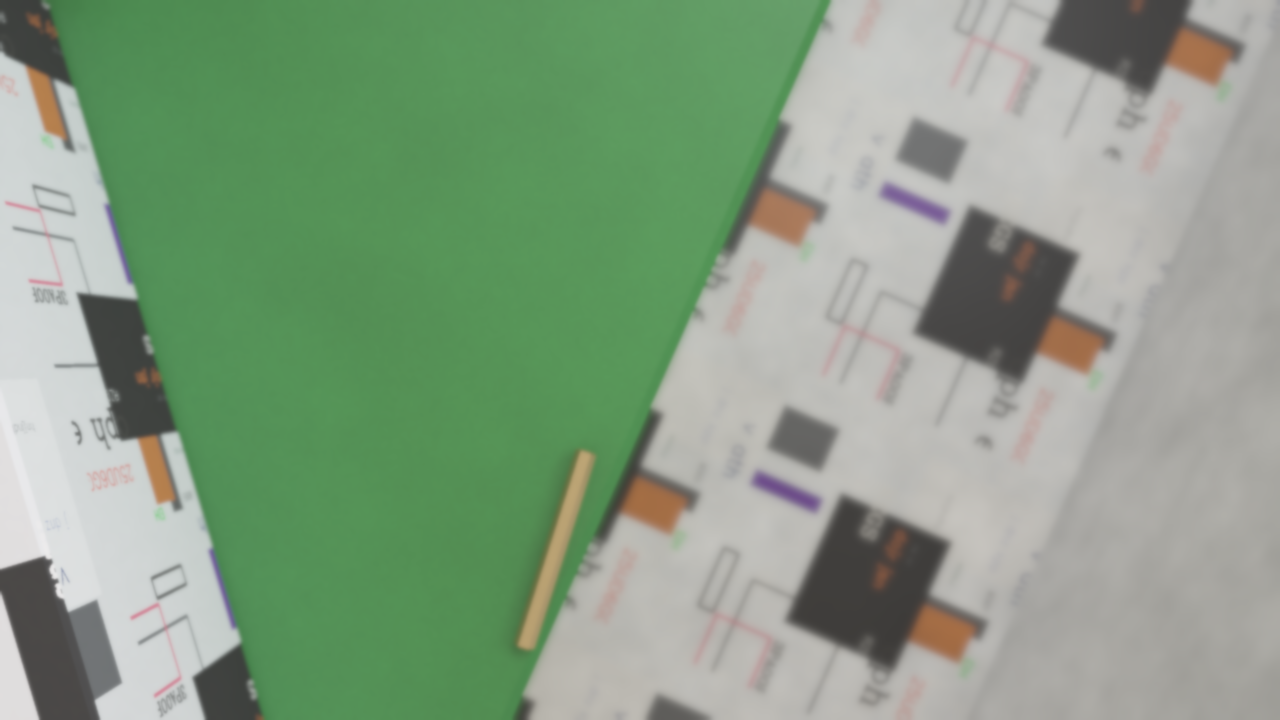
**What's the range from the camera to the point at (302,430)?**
22 cm.

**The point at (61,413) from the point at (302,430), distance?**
5 cm.

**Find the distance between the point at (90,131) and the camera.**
22 cm.

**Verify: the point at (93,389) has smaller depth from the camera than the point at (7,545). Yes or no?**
No.

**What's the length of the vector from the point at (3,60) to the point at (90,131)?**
3 cm.

